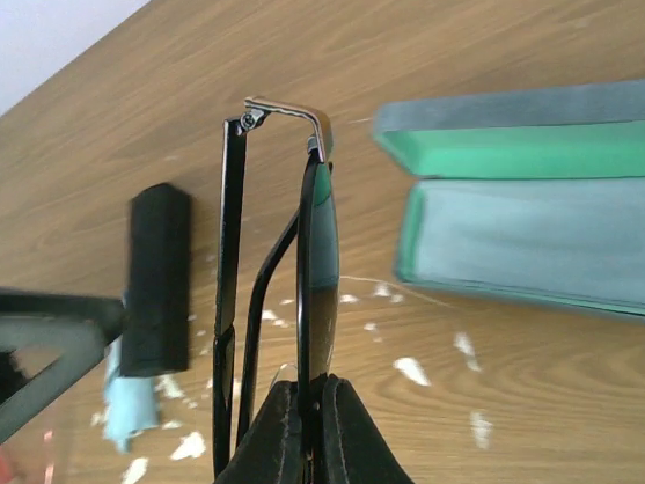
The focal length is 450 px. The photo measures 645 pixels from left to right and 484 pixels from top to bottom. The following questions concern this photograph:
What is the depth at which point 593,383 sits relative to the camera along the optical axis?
21.9cm

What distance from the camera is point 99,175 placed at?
520 millimetres

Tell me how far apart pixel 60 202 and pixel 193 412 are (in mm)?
358

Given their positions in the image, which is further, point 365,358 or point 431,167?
point 365,358

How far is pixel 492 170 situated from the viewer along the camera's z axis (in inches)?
9.99

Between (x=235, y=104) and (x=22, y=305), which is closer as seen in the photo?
(x=22, y=305)

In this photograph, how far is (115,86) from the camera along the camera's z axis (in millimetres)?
561

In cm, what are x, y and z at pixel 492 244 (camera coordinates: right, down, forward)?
(9.7, 0.2, 26.0)

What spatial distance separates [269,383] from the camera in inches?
12.41

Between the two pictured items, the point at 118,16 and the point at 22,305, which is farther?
the point at 118,16

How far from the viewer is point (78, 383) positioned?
42.9 cm

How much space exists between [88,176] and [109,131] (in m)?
0.060

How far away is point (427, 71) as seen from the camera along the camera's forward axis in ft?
1.056

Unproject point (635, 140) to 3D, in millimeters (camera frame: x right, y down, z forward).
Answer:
(134, -43, 196)

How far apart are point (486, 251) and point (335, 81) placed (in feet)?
0.625

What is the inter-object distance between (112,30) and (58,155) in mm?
187

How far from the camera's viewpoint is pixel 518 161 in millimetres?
240

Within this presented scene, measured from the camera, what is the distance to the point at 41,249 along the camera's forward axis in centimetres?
54.4

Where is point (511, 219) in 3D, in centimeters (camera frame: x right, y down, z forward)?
(10.7, -1.3, 26.0)

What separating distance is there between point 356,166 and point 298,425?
0.273 m

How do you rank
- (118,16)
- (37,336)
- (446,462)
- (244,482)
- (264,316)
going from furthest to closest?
(118,16) > (264,316) > (446,462) > (37,336) > (244,482)

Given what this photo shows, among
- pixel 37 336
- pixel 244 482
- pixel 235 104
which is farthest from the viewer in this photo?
pixel 235 104

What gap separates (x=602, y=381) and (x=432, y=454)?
9.4 centimetres
